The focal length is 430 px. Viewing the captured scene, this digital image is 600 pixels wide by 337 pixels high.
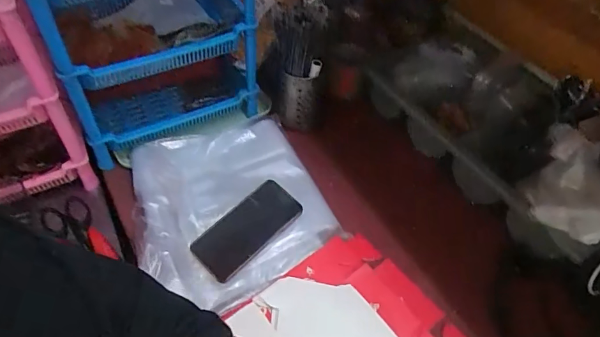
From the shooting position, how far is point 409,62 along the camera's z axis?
799mm

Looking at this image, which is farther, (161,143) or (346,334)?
(161,143)

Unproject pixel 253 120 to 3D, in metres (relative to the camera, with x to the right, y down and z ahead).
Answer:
(-0.090, -0.092, 0.832)

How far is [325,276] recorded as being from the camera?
634 mm

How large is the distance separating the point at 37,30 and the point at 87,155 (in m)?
0.238

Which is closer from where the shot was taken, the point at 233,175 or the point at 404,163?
the point at 233,175

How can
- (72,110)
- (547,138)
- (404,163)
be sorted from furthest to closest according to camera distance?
1. (404,163)
2. (547,138)
3. (72,110)

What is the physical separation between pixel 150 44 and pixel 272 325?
1.553 feet

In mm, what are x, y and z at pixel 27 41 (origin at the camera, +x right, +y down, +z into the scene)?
(-341, -160, 543)

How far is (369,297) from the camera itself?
2.019 ft

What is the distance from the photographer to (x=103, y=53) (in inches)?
27.72

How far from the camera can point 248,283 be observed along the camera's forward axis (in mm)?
618

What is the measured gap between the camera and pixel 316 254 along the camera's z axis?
2.129 ft

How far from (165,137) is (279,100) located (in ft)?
0.728

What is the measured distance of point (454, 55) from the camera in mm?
820

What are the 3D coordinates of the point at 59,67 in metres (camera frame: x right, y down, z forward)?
(-0.325, -0.136, 0.587)

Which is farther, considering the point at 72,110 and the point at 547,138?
the point at 547,138

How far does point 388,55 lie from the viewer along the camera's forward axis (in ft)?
2.584

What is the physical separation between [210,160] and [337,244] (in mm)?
271

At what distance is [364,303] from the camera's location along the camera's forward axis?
593 millimetres

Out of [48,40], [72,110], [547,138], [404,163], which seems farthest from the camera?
[404,163]

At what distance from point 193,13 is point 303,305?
55.9cm

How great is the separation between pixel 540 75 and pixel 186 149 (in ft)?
2.145
